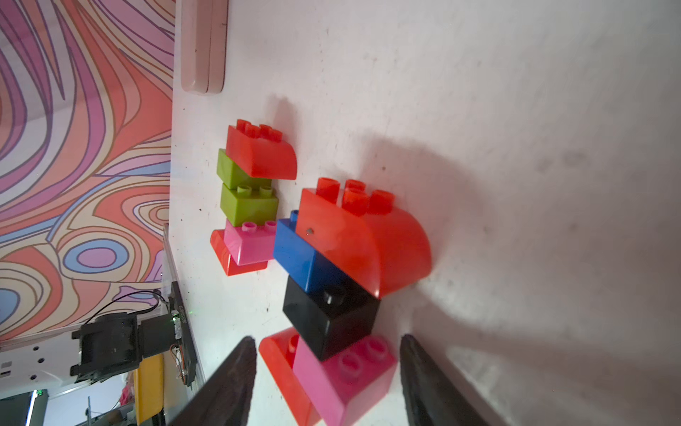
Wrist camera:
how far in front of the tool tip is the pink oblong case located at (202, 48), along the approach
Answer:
roughly 22.8 cm
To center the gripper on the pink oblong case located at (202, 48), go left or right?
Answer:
left
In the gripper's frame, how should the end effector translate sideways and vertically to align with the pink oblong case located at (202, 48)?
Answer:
left: 13.4 cm; up: 12.0 cm
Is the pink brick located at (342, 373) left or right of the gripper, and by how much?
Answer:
right: 0.5 cm
